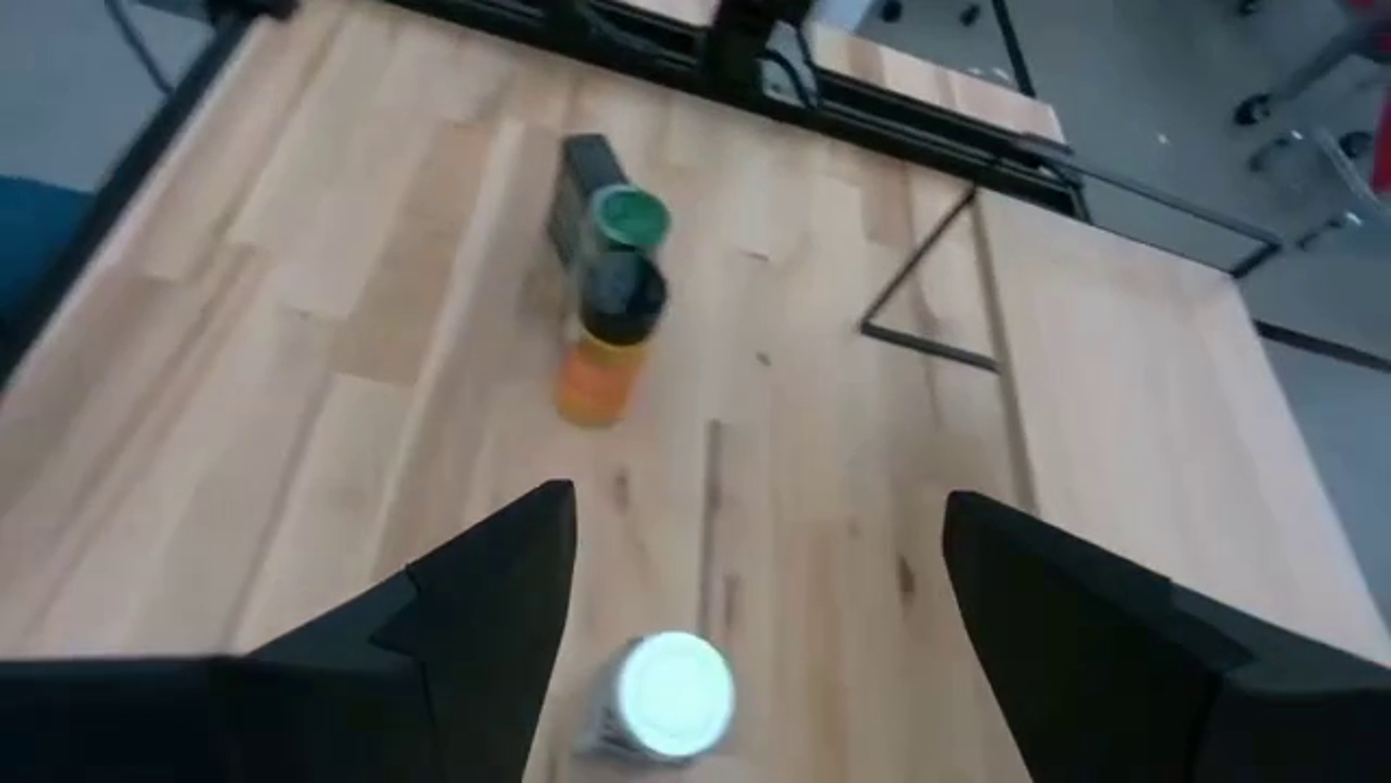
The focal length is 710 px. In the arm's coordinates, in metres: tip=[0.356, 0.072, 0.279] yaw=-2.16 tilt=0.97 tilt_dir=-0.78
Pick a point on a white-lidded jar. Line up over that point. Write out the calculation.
White-lidded jar: at (663, 692)
Going straight down, the gripper lands at: (562, 751)
Gap right in the picture: about 0.026 m
Gap up in the picture: about 0.009 m
Picture right, in the arm's axes = (cos(yaw), sin(yaw)) = (cos(-2.16), sin(-2.16)) = (-0.556, -0.831)
Picture up, in the arm's axes = (-sin(yaw), cos(yaw)) = (0.831, -0.556)
Move = gap right * picture right + gap up * picture up = 0.026 * (-0.556, -0.831) + 0.009 * (0.831, -0.556) = (-0.007, -0.027) m
New position = tip + move = (0.356, 0.072) + (-0.007, -0.027) = (0.349, 0.045) m
Length of the move = sqrt((-0.007)^2 + (-0.027)^2) = 0.028 m
Lined up already (within 0.02 m)? 0.028 >= 0.02, so no
